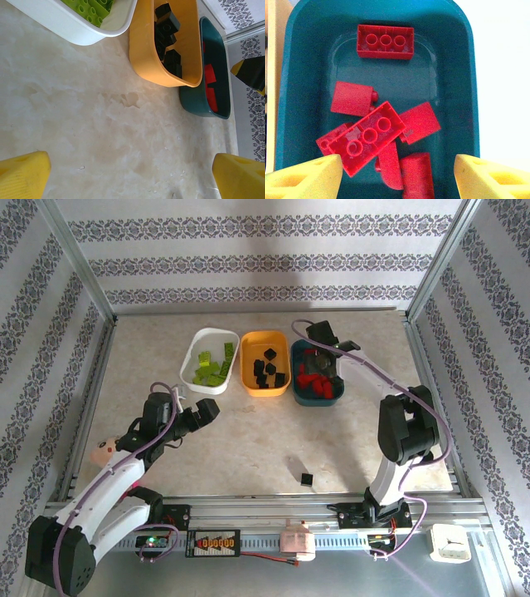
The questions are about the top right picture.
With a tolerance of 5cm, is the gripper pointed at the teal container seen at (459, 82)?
no
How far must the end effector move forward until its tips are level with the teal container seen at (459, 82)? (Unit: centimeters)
8.3cm ahead.
